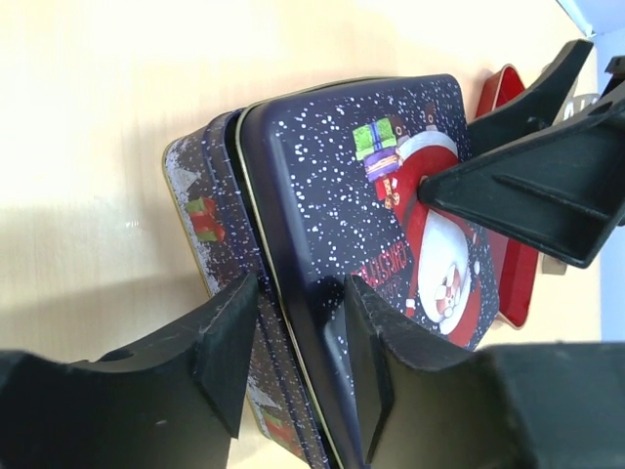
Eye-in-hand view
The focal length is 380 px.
Depth estimate for the spot at pixel [344, 351], please. Report lengths in centimeters. Roughly is fine. Use a full sentence.
Answer: The picture puts the spot at pixel [344, 351] at a depth of 15 cm.
Depth estimate for the spot at pixel [394, 146], please. Report lengths in centimeters. Roughly is fine. Use a full sentence.
Answer: The picture puts the spot at pixel [394, 146] at a depth of 17 cm.
Depth estimate for the spot at pixel [226, 303], please. Report lengths in centimeters. Roughly is fine. Use a full sentence.
Answer: The picture puts the spot at pixel [226, 303] at a depth of 11 cm.
Depth estimate for the spot at pixel [482, 263], please. Report lengths in centimeters. Roughly is fine. Use a full sentence.
Answer: The picture puts the spot at pixel [482, 263] at a depth of 24 cm.
